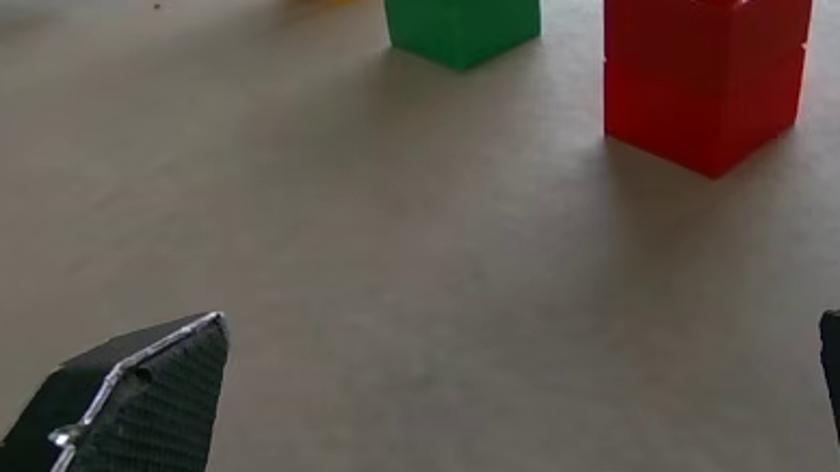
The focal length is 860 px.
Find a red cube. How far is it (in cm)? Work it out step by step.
Pixel: (704, 48)
Endpoints: (604, 35), (803, 60)
Size in the image = √((803 − 604)² + (60 − 35)²) = 201 px
Real size ≈ 4.3 cm
Depth = focal length × real size ÷ size in the image = 860 × 4.3 ÷ 201 = 18.4 cm
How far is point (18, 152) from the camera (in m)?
0.224
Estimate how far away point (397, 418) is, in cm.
14.3
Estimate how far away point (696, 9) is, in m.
0.164
